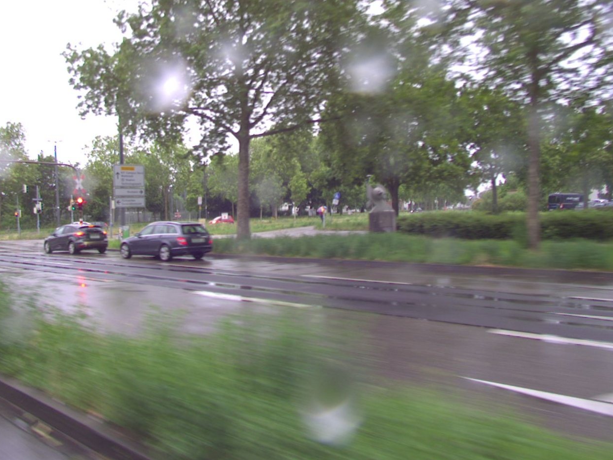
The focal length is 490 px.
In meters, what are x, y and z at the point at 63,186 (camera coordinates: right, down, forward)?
(-35.38, -6.15, 67.45)

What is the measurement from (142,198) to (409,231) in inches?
647

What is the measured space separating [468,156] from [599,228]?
18351 millimetres

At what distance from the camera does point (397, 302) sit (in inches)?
377

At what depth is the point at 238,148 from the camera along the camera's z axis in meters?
22.5

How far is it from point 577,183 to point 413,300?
144 feet

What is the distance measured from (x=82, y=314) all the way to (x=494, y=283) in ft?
90.7

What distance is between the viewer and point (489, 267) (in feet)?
45.9

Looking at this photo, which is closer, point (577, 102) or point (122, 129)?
point (577, 102)

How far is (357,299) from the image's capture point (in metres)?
9.80

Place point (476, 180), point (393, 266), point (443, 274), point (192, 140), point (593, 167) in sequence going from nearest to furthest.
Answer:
point (443, 274)
point (393, 266)
point (192, 140)
point (476, 180)
point (593, 167)

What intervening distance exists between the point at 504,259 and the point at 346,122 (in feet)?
33.8

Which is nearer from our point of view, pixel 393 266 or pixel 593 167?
pixel 393 266

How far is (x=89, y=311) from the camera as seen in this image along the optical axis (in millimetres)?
32048

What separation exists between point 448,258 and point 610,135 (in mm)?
5609

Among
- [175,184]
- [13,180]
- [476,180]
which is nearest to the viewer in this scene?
[476,180]

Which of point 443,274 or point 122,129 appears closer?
point 443,274

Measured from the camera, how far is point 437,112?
71.9 ft

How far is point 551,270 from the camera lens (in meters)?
13.1

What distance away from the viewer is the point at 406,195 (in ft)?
146

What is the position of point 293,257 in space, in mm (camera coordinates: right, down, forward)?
(-512, 1009, 18307)

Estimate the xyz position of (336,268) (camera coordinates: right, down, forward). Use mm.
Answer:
(946, 1221, 16522)

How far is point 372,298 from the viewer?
9.80 metres
